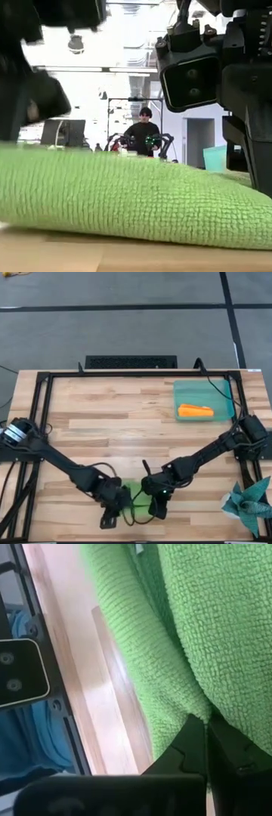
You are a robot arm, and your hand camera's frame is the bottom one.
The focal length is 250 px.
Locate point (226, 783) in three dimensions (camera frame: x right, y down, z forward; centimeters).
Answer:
(2.5, 2.9, 6.6)

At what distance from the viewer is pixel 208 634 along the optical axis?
89 mm

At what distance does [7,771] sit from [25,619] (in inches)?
22.98

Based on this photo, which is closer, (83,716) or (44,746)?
(83,716)

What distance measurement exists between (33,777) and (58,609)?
677mm

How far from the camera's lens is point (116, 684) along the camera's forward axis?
0.156 m

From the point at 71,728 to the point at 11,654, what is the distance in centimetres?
6.9

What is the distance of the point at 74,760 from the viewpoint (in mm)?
211

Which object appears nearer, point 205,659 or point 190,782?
point 190,782

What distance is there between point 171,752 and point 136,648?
0.049 meters

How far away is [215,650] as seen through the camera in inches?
3.50

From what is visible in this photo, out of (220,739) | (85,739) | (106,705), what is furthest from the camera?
(85,739)

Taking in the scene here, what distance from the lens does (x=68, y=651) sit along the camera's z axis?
184 mm

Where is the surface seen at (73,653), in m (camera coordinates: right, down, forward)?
(-0.042, -0.019, 0.181)

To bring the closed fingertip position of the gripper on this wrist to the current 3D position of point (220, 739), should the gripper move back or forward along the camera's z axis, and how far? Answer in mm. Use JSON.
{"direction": "back", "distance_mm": 31}

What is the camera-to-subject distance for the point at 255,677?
0.086 meters

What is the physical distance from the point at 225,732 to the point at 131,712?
0.258ft

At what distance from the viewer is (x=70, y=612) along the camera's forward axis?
17.3 cm

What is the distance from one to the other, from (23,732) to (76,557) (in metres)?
0.580

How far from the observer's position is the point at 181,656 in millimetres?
100

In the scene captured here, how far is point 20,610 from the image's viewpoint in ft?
0.672

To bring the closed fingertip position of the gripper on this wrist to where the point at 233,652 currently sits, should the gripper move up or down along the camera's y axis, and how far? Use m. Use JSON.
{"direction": "up", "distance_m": 0.029}

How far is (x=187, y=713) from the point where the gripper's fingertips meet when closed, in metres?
0.010

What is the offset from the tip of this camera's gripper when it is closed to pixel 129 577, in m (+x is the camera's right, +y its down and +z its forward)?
(-0.031, -0.063, 0.001)

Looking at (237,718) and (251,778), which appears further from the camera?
(237,718)

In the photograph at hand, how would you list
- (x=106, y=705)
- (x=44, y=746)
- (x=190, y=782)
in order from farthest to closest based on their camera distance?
(x=44, y=746) > (x=106, y=705) > (x=190, y=782)

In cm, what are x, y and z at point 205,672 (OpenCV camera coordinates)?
(2.7, -0.3, 9.1)
